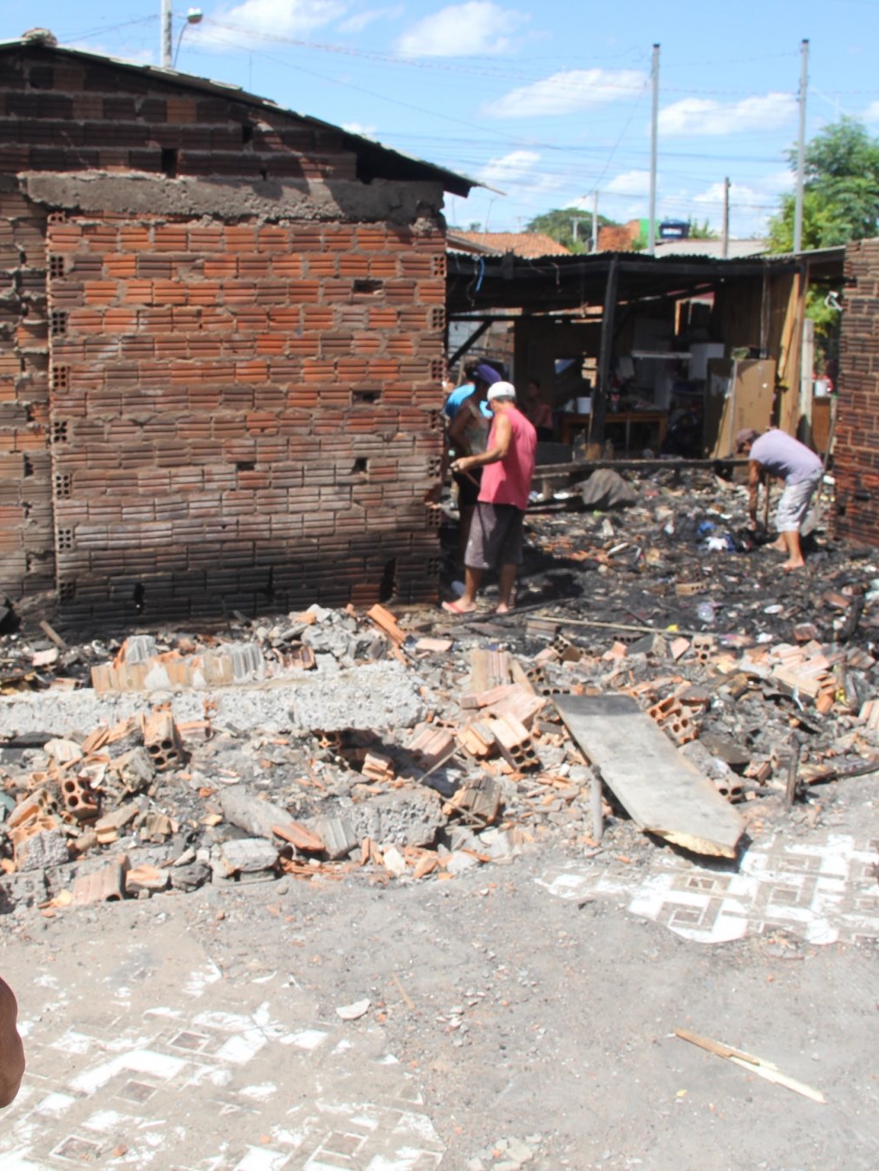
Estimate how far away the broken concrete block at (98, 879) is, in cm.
487.1
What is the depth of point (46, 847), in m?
5.062
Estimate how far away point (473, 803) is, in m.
5.586
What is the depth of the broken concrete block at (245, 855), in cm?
506.6
